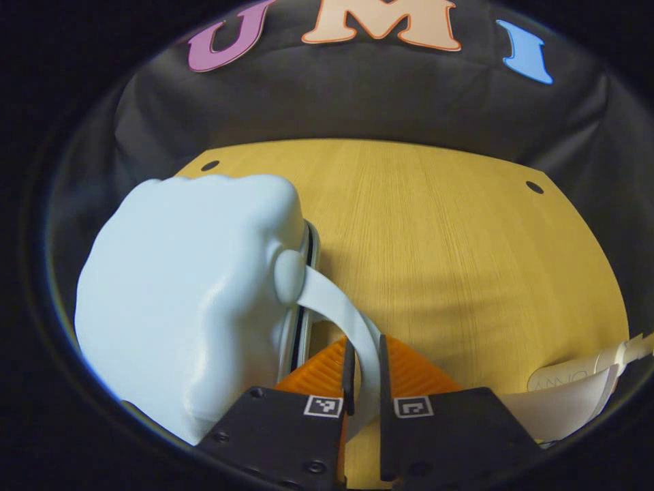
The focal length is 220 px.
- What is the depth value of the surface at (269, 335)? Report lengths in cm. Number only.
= 11.3
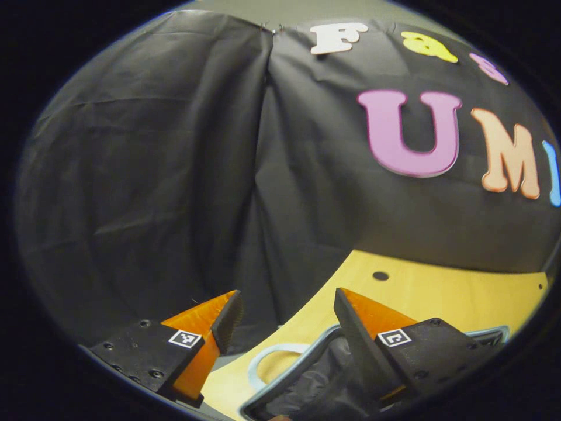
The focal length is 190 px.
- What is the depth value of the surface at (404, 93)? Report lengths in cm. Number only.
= 36.6
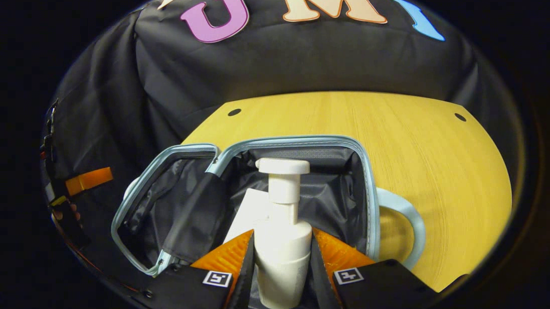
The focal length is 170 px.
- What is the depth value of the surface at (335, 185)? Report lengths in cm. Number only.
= 23.7
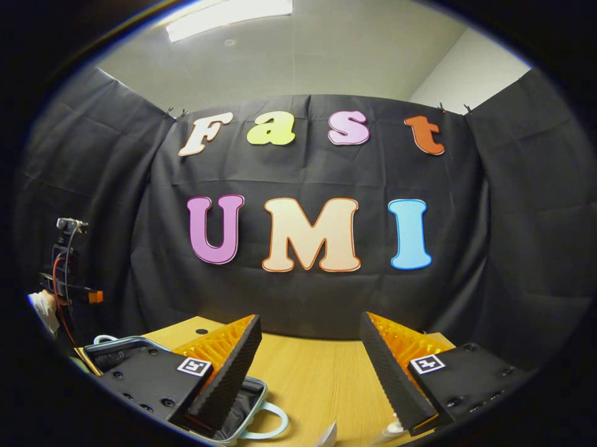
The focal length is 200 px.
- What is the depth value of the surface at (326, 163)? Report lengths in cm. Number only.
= 81.2
